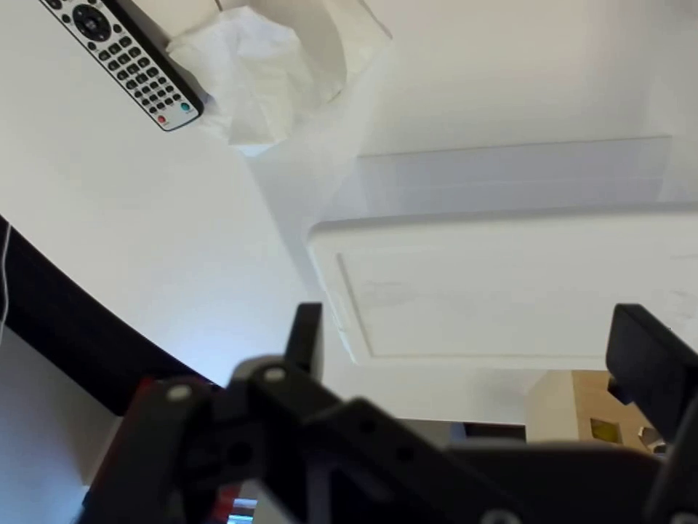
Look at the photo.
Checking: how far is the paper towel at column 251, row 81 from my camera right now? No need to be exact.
43 centimeters.
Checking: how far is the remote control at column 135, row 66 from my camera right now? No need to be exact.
46 centimeters.
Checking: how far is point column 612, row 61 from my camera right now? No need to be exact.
41 centimeters.
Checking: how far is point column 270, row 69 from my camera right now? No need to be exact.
41 centimeters.
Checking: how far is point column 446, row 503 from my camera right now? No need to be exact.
7 centimeters.
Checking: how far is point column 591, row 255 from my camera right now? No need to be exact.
40 centimeters.
